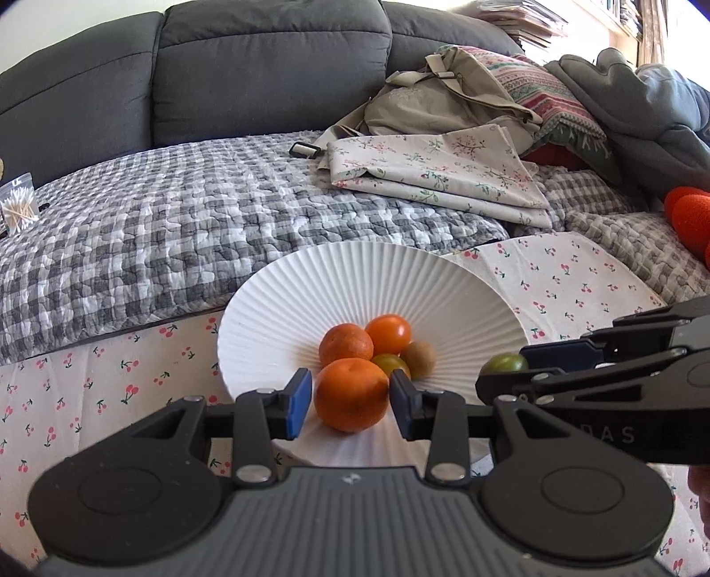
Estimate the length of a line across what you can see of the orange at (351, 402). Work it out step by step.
Physical span ≈ 3.7 cm
Edge pixels: (351, 358), (351, 432)
Apparent span = 432 − 358 = 74 px
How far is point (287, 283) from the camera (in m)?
0.261
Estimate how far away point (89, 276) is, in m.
0.242
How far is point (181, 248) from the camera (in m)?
0.276
